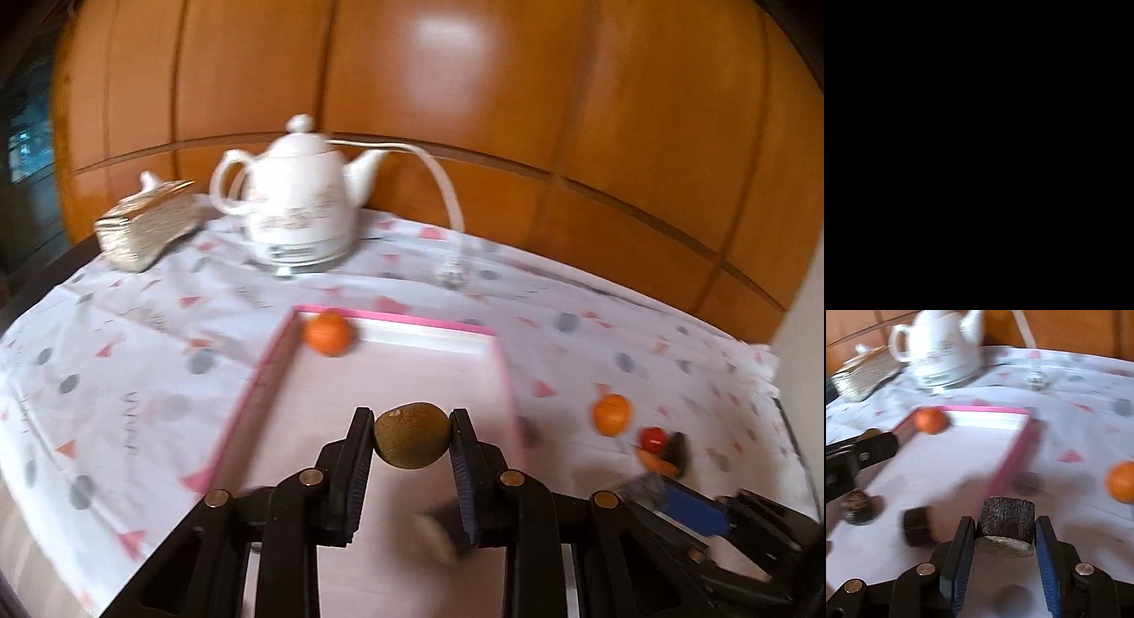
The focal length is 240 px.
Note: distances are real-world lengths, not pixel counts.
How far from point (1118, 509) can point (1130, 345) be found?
0.339m

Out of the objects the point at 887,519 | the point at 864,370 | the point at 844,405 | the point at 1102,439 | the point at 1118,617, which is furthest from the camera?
the point at 844,405

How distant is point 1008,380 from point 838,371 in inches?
19.00

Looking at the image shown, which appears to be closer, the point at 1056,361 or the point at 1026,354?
the point at 1056,361

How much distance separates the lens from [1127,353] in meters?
0.365

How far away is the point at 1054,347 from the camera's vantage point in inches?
17.78

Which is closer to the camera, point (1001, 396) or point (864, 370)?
point (1001, 396)

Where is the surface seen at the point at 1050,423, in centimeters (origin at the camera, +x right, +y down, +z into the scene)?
(9.1, -5.2, 30.2)

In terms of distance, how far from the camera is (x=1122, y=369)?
0.365m

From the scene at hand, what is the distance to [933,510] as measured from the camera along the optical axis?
242 millimetres

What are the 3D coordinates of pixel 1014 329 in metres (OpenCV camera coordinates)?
(0.070, -0.295, 0.476)

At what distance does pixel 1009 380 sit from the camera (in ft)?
1.414

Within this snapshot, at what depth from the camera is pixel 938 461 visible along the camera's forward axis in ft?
0.981

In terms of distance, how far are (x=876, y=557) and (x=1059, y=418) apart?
0.269 metres

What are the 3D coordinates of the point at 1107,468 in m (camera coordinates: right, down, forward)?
(0.135, 0.006, 0.236)

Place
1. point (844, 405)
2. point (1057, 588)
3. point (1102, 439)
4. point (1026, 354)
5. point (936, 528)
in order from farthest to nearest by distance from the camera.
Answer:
1. point (844, 405)
2. point (1026, 354)
3. point (1102, 439)
4. point (936, 528)
5. point (1057, 588)

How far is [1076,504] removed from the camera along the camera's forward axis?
8.36 inches

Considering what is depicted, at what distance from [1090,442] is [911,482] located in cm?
21.9

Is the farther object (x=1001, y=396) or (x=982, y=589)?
(x=1001, y=396)

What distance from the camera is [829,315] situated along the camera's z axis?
0.873 metres

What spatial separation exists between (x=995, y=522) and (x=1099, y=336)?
1.433ft

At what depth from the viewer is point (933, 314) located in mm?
404

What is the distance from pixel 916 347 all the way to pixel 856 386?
24.7 cm
